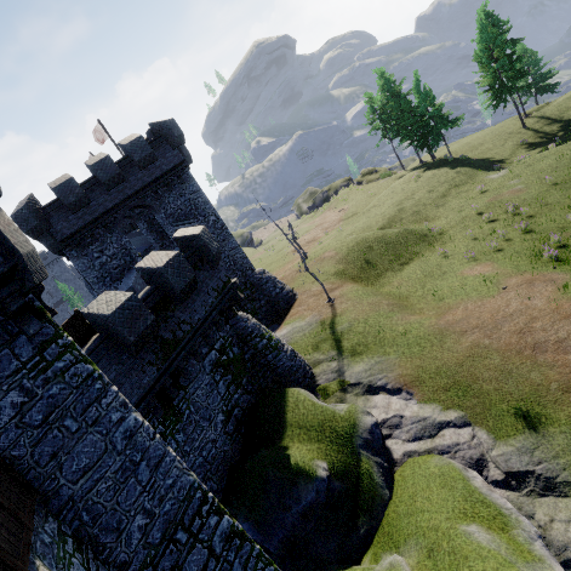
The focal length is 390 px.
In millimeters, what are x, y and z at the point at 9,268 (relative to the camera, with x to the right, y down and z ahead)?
(-5075, -312, 6700)

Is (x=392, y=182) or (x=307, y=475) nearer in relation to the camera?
(x=307, y=475)

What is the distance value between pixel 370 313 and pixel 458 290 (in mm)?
4867

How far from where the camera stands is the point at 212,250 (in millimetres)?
18040

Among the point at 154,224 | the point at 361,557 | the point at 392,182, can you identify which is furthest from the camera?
the point at 392,182

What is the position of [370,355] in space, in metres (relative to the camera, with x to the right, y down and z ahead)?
(4.22, 3.53, 20.30)

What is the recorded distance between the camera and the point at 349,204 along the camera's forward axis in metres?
56.3

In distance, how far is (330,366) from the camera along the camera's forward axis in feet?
68.8

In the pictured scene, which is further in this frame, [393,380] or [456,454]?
[393,380]

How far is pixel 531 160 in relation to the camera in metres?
33.9

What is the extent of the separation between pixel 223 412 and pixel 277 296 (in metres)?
12.9

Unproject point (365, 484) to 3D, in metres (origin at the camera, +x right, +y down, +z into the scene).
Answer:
(2.81, 7.13, 14.60)

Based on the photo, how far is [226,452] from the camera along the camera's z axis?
16932 mm

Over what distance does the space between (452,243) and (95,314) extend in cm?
2443

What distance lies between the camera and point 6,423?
6573 mm

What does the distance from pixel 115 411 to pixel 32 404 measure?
171 centimetres

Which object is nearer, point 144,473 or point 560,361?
point 144,473

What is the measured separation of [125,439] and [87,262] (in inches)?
726

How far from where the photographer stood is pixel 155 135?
2497 centimetres

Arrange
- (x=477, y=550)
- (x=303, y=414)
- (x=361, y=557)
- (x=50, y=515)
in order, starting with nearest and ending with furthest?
(x=50, y=515) < (x=477, y=550) < (x=361, y=557) < (x=303, y=414)

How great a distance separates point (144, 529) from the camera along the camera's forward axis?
8.13m

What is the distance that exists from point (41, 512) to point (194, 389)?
9.88m

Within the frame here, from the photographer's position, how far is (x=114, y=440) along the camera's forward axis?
8.05 m
